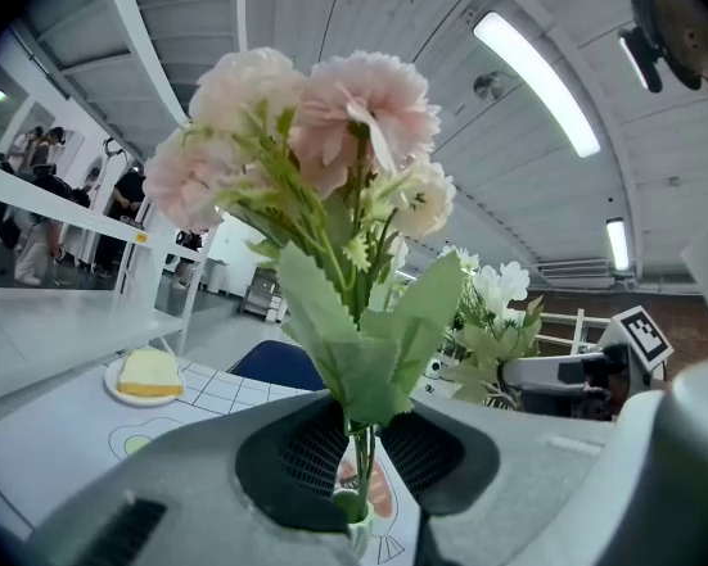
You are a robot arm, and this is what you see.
Which is closest to the camera between pixel x=252, y=299 and pixel x=405, y=385?
Options: pixel x=405, y=385 | pixel x=252, y=299
pixel x=405, y=385
Please estimate how far pixel x=397, y=408 lies from pixel x=519, y=330.
Options: 8.6 centimeters | 17.8 centimeters
17.8 centimeters
depth of pixel x=297, y=283
Options: 7.1 centimeters | 10.4 centimeters
7.1 centimeters
depth check: pixel x=519, y=330 vs pixel x=467, y=139, which is farther
Options: pixel x=519, y=330 | pixel x=467, y=139
pixel x=467, y=139
What is the range offset of pixel x=220, y=317 behind pixel x=397, y=408?
Options: 166.4 centimeters | 344.2 centimeters | 239.3 centimeters
344.2 centimeters
